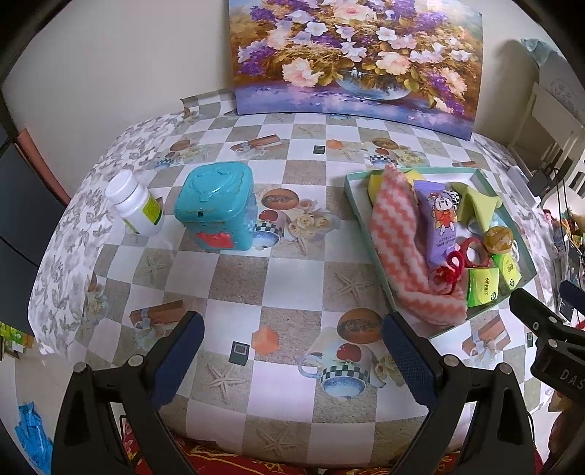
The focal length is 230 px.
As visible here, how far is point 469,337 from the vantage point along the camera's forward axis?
199 mm

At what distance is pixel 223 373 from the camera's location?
8.13 inches

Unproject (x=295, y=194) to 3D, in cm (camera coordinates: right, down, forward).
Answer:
(0.6, -8.2, 31.7)

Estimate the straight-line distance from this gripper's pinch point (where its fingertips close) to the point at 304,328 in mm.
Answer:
109

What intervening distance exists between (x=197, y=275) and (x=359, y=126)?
0.410 metres

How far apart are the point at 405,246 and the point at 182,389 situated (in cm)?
29.3

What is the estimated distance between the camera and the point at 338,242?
0.275 meters

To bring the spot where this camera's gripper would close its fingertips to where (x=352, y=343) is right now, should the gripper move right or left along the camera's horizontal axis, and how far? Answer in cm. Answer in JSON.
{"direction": "right", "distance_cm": 6.5}

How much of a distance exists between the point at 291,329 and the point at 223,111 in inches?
21.02

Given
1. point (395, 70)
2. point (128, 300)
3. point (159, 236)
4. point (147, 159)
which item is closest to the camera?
point (128, 300)

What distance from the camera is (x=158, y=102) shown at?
49.5cm

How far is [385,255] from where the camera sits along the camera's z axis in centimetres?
22.6

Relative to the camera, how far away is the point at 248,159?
364 millimetres

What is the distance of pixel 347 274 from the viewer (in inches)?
9.98

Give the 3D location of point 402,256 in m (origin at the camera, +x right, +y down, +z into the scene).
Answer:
(0.118, 0.006, 0.218)

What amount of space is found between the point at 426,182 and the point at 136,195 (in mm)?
361

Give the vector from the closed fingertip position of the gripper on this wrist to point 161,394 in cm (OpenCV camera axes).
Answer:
(-4.7, 1.8, -7.1)

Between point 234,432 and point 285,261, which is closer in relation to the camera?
point 234,432

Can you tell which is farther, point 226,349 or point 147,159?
point 147,159

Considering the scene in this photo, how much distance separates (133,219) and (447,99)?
664mm

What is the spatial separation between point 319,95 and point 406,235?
37.5cm

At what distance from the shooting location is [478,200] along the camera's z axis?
0.760ft

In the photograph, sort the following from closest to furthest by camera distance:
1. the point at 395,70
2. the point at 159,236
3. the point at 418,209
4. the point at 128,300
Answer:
the point at 418,209 → the point at 128,300 → the point at 159,236 → the point at 395,70

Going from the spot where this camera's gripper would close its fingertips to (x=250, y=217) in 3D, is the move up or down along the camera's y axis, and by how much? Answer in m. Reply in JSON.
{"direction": "up", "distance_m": 0.072}

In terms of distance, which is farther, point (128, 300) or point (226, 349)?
point (128, 300)

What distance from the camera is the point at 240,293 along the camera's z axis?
251 mm

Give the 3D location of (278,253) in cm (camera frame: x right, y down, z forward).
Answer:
(-1.6, 0.3, 27.3)
